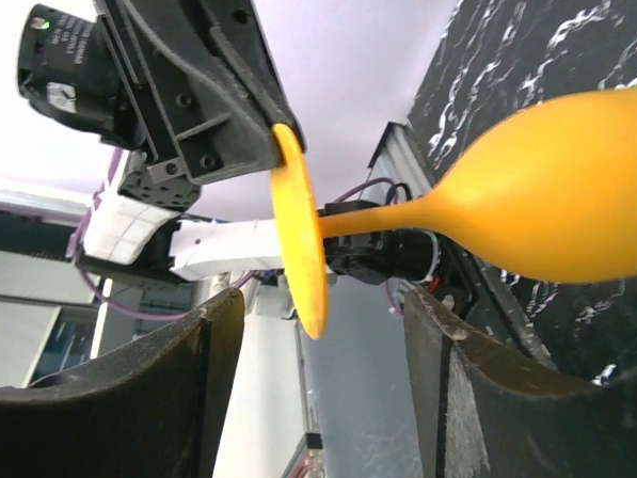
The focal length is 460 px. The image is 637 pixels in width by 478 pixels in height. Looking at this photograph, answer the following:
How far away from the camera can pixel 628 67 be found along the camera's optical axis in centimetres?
34.2

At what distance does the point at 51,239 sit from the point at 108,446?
3.205ft

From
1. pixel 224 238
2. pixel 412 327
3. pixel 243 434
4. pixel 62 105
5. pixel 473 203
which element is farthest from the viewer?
pixel 243 434

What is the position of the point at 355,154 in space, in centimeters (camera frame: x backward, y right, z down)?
(-80.8, 6.6, -14.8)

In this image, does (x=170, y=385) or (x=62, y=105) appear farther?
(x=62, y=105)

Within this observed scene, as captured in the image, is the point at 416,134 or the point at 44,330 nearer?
the point at 416,134

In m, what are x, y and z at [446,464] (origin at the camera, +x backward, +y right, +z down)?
(-0.088, 0.025, 0.044)

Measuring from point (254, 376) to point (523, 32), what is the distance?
7.820 ft

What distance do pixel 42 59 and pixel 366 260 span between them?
0.334 m

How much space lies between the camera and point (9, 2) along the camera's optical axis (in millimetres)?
598

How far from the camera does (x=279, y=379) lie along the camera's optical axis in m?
2.612

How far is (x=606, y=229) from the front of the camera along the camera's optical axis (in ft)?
0.500

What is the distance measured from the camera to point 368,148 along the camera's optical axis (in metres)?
0.804

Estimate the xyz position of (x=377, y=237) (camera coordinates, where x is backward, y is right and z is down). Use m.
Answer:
(-0.505, 0.065, -0.002)

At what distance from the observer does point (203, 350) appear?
0.106 meters

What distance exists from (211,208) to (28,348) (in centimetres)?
257.9

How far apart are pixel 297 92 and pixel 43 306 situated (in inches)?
116.75

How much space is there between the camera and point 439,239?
556mm

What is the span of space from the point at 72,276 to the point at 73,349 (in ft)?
1.911

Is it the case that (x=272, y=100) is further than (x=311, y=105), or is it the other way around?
(x=311, y=105)

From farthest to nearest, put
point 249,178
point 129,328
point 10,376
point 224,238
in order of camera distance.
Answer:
point 10,376 > point 129,328 > point 249,178 > point 224,238

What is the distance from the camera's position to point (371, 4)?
65.1 centimetres

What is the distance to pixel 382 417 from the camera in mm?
630
